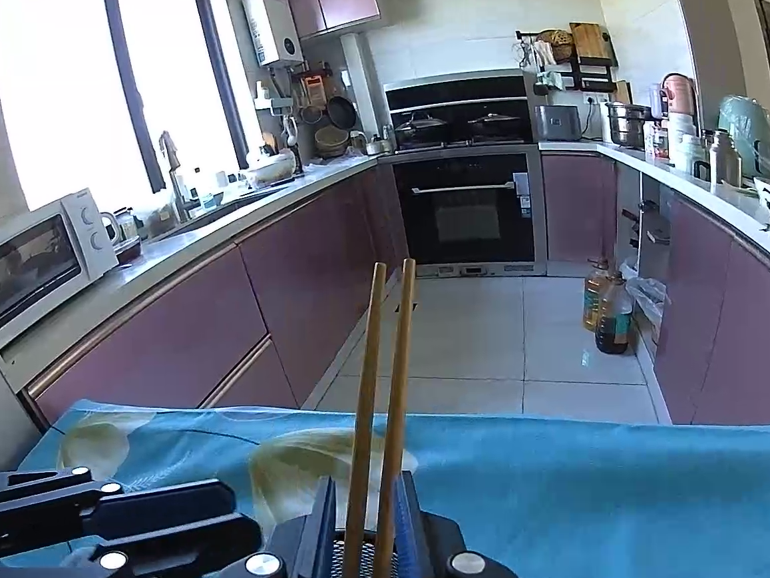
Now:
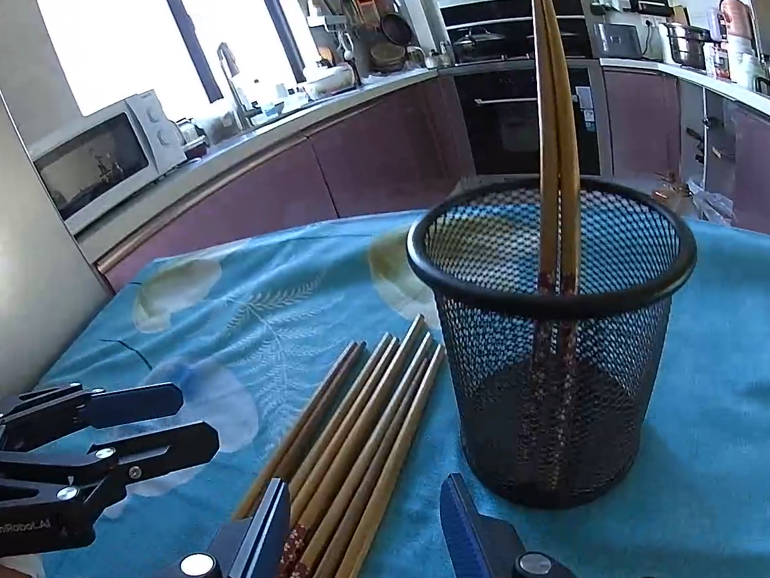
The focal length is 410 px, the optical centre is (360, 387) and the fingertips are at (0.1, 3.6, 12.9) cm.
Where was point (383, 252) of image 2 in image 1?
[262, 466]
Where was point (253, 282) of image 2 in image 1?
[152, 477]
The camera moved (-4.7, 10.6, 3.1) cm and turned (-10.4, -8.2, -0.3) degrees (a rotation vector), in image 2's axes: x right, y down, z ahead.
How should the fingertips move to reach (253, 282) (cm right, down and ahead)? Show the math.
Match in image 1: (152, 477)
Lens distortion: too large to triangulate
Depth by eye ≈ 33.5 cm
Right of the camera ≈ -9.1 cm
Down from the camera ≈ -9.0 cm
From the fingertips = (right, down, depth) - fingertips = (-9.1, -9.0, 33.5) - (0.1, 3.6, 12.9) = (-9.2, -12.6, 20.6) cm
Between the fingers? no
